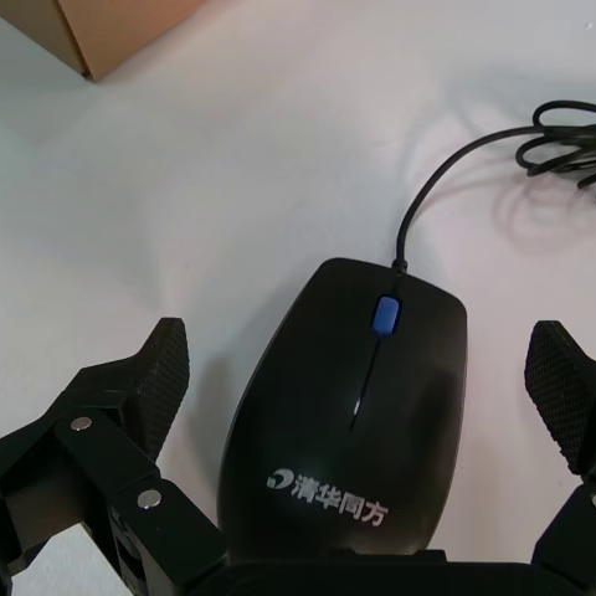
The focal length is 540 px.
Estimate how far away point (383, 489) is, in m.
0.135
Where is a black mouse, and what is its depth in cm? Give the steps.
Location: (345, 431)
Opposite edges: (241, 400), (459, 439)
Apparent span = √((459 - 241)² + (439 - 400)²) = 221 px
Real span ≈ 6.2 cm
Distance = focal length × real span / apparent span = 540 × 6.2 / 221 = 15.1 cm
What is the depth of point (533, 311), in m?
0.201
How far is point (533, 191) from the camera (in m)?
0.224
